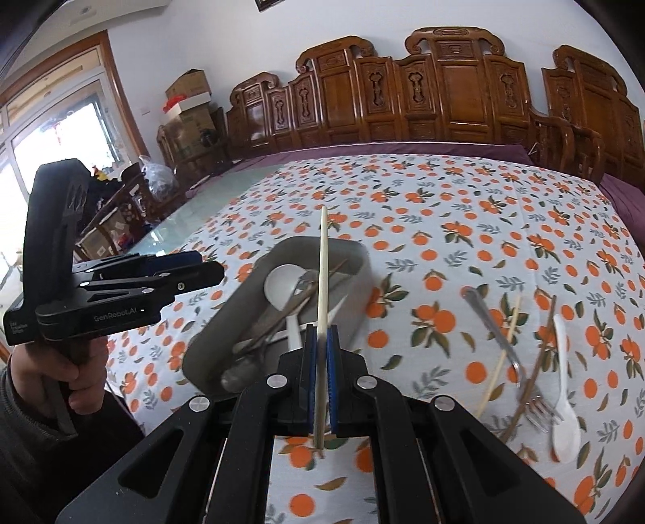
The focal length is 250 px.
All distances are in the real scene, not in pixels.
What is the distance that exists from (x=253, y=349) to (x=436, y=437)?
22.3cm

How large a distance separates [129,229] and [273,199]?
99.2cm

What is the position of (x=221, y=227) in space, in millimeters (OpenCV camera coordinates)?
(-233, -103, 542)

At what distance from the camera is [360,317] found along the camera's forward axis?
0.816ft

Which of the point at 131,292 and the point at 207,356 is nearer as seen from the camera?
the point at 131,292

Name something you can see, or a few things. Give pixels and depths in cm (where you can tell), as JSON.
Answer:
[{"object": "tray", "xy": [359, 258]}, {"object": "fork", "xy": [504, 347], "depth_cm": 17.6}, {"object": "spoon", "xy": [564, 403]}]

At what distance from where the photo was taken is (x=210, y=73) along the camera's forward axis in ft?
4.93

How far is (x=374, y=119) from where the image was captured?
3.740ft

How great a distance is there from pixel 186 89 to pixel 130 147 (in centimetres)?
74.8

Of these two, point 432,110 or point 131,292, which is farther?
point 432,110

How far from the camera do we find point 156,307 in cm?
11.3

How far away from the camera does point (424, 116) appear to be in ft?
3.24

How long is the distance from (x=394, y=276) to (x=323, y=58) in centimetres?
148.9

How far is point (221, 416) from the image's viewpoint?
0.07 meters

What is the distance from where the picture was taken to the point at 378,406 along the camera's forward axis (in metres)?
0.07

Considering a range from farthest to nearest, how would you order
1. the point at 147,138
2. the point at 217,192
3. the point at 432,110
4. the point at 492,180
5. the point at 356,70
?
the point at 147,138 → the point at 356,70 → the point at 432,110 → the point at 217,192 → the point at 492,180

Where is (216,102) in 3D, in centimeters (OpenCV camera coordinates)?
(-92.5, -150.4, 167.6)

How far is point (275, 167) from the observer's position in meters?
0.82
